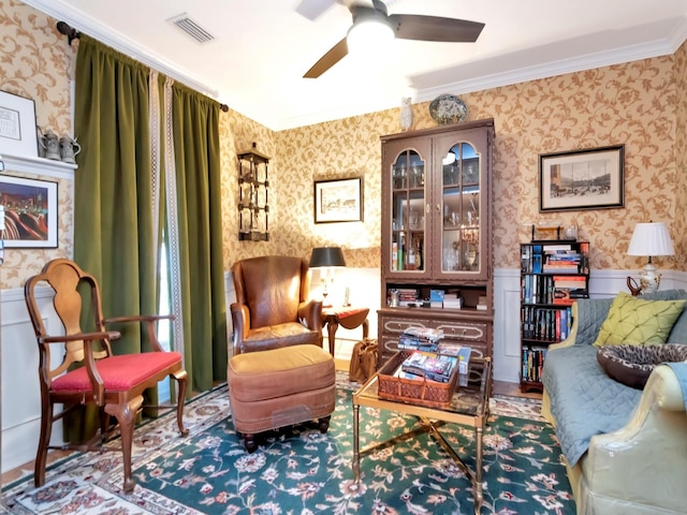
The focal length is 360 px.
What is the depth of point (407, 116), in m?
3.178
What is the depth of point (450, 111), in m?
3.137
